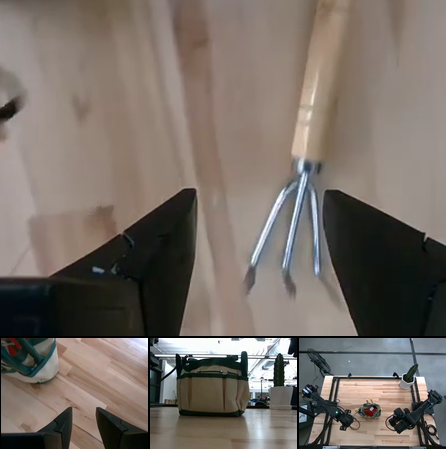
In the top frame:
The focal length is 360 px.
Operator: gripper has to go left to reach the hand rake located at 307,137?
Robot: No
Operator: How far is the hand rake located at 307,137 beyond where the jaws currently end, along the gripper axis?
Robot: Roughly 6.6 cm ahead of the tips.
